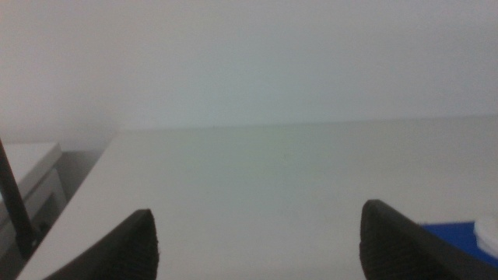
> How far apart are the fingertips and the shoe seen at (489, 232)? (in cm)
approx. 35.9 centimeters
